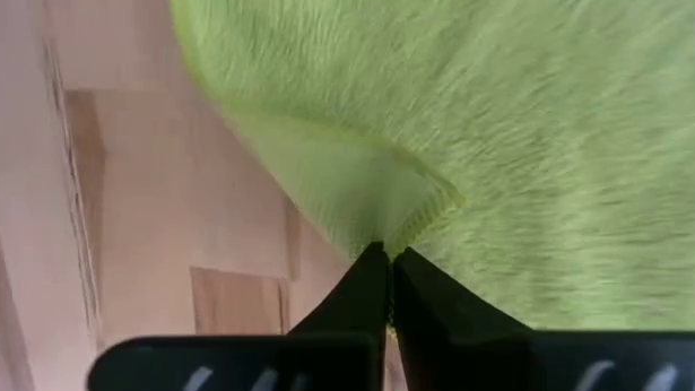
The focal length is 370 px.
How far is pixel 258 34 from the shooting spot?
0.345 feet

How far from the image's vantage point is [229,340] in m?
0.036

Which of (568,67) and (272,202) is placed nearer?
(568,67)

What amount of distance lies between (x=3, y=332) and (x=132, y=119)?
125 millimetres

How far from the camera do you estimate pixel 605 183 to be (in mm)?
99

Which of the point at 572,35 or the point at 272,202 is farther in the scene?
the point at 272,202

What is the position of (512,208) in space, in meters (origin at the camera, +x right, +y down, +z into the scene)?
(0.047, 0.004, 0.105)

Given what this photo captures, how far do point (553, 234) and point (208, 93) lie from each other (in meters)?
0.111

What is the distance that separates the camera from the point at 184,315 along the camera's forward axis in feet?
0.464

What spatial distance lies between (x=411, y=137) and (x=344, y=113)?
2.1cm

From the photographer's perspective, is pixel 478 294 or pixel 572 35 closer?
pixel 572 35

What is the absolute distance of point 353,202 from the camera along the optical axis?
11.2 cm

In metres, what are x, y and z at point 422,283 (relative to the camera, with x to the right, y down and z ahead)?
(0.016, 0.018, 0.077)

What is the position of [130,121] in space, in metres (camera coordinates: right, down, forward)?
(-0.073, -0.025, 0.123)

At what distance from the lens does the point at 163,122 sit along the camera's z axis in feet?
0.396

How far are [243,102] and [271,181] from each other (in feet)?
0.085

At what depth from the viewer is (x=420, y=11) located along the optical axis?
0.317 feet

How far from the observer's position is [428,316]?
6.6 centimetres

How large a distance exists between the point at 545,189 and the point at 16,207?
0.617 feet

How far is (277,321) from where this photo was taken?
13.4 centimetres

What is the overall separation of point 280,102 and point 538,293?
96 millimetres
